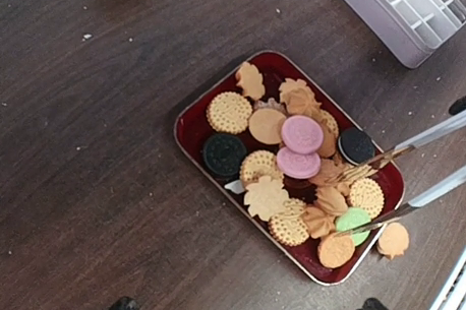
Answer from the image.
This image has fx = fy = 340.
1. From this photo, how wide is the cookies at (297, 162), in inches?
About 1.0 in.
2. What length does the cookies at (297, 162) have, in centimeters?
Somewhere around 4.5 cm.
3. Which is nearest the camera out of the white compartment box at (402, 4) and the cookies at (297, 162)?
The cookies is nearer the lens.
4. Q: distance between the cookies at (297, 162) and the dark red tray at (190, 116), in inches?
It comes to 4.7 in.
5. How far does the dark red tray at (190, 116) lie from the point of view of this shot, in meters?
Roughly 0.352 m.
